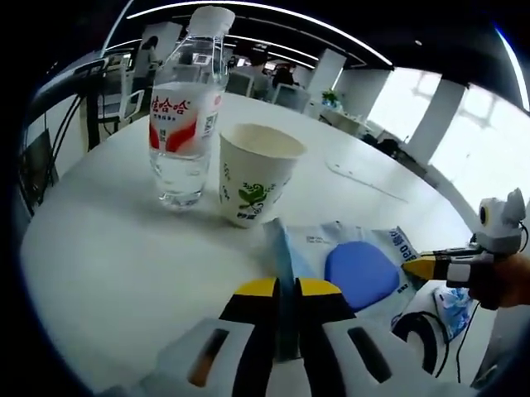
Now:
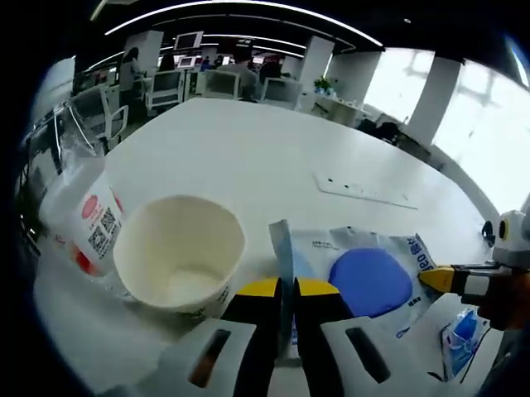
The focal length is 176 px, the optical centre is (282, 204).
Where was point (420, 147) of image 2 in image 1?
[417, 165]
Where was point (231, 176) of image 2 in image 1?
hidden
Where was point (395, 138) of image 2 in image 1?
[394, 154]
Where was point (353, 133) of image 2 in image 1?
[354, 141]
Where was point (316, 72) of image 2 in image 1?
[325, 84]
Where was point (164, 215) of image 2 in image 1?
[245, 136]
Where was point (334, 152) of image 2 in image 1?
[339, 150]
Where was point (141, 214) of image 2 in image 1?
[232, 129]
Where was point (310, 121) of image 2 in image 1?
[318, 125]
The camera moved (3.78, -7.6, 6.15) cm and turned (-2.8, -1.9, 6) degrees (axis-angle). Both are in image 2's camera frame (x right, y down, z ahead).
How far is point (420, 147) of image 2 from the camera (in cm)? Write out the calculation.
Same point in image 1: (417, 165)
Lens distortion: too large to triangulate
Depth ≈ 176.9 cm
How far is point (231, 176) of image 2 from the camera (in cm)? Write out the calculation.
Same point in image 1: hidden, so can't triangulate
Depth ≈ 25.8 cm
